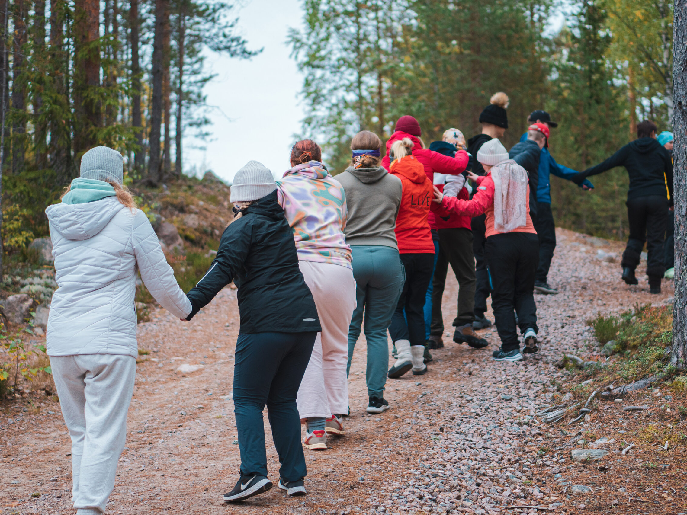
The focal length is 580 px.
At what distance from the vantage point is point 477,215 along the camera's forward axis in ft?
21.1

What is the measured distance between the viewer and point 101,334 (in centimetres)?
301

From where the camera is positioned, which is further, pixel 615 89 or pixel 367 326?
pixel 615 89

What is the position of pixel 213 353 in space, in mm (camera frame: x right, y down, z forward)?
(-1907, 1416, 8488)

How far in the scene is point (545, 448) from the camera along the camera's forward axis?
4.07m

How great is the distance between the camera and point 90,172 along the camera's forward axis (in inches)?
127

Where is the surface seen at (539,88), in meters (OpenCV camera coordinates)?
(7.37, -6.36, 21.45)

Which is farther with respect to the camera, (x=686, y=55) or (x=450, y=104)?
(x=450, y=104)

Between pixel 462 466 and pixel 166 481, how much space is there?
204 centimetres

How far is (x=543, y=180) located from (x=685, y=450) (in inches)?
218

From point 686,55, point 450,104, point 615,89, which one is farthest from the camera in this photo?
point 450,104

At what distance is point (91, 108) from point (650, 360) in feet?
35.3

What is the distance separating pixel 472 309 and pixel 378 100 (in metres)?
19.8

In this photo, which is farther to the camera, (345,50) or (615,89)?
(345,50)

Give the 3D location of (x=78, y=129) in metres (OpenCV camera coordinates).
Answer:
(-5.10, -2.47, 11.20)

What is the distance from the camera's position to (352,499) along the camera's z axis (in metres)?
3.41

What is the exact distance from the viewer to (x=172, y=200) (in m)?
16.3

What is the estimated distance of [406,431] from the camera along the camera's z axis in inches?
183

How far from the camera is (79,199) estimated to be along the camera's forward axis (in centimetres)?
313

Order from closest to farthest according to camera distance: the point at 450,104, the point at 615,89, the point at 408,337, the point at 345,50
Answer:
the point at 408,337 → the point at 615,89 → the point at 450,104 → the point at 345,50

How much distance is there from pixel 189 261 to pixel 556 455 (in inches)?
390

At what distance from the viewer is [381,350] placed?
502 centimetres

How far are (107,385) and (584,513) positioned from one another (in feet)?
8.70
